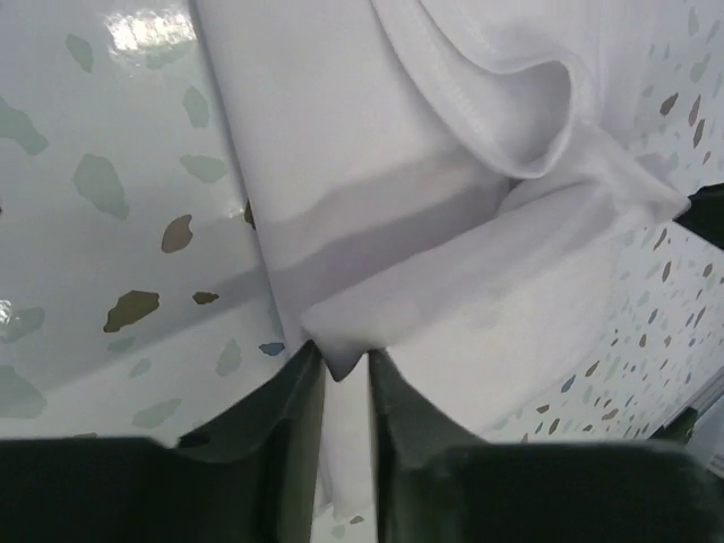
Gripper aimed at the white cloth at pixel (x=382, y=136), within 5 cm? (yes/no)
=> yes
How far ahead along the tool axis is the white cloth from the TCP in centimeters? Leave out the unit.
=> 7.5
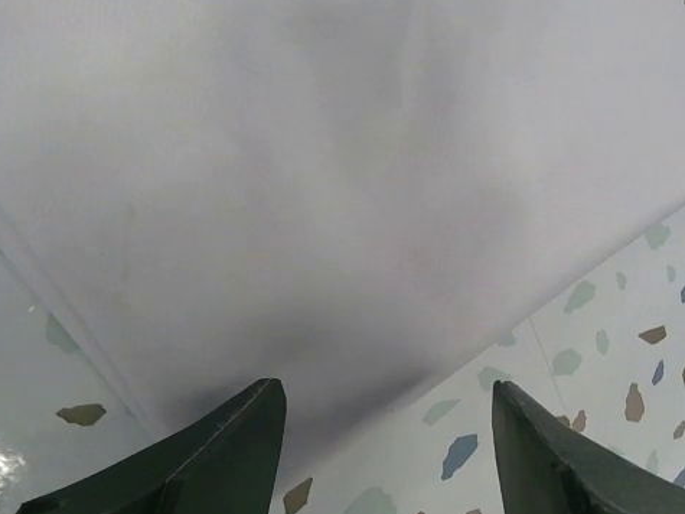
Gripper aimed at the white cloth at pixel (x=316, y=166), within 2 cm? (yes/no)
=> no
How far ahead along the tool axis is the white cloth from the TCP in centimeters? Leave out the unit.
=> 5.1
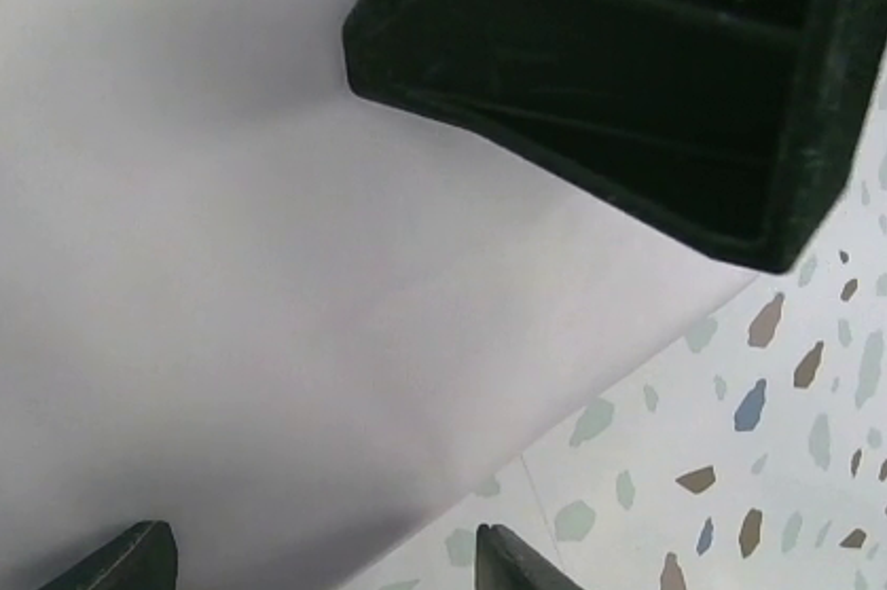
How far ahead along the tool axis is the white cloth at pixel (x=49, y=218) from the TCP in centimeters? Leave out the unit.
=> 3.2
